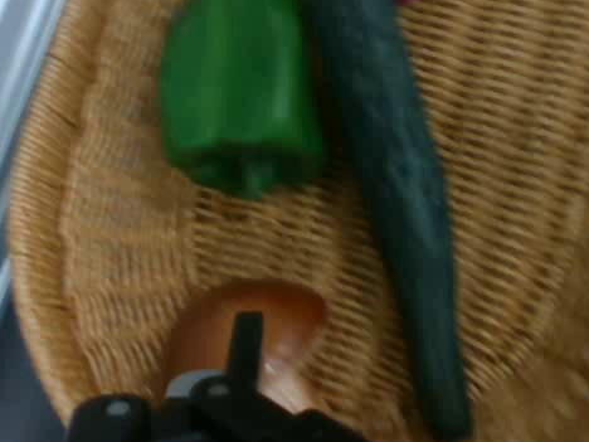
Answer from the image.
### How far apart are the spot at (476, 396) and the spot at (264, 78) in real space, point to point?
0.154 m

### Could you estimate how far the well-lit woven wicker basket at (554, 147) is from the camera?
0.316 m

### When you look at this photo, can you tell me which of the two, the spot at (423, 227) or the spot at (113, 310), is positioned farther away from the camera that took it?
the spot at (113, 310)

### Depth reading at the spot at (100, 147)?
0.335 m

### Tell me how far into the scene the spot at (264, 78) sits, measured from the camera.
0.292 m

